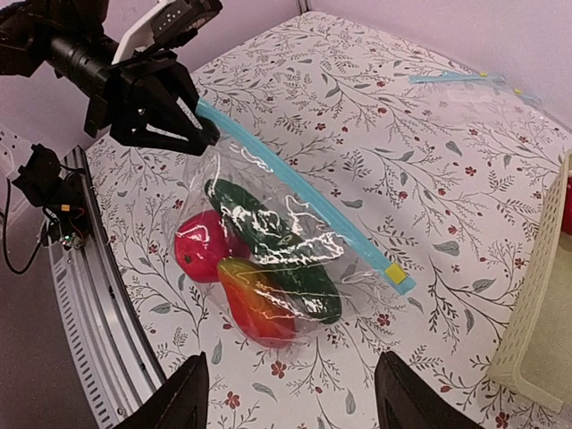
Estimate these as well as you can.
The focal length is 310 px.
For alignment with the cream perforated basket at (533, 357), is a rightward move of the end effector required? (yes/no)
yes
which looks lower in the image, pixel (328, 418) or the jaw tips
In the image, pixel (328, 418) appears lower than the jaw tips.
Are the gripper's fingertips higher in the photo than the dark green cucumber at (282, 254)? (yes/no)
No.
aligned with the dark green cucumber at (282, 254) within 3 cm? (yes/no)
no
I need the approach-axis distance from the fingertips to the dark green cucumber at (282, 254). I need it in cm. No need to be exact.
Something like 15 cm.
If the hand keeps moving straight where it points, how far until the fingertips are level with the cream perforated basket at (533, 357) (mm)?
The cream perforated basket at (533, 357): 76 mm.
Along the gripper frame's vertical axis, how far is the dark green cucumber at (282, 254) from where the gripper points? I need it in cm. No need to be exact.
You'd move 5 cm down.
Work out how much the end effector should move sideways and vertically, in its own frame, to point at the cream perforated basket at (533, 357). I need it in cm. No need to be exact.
Go 26 cm right and 15 cm down.
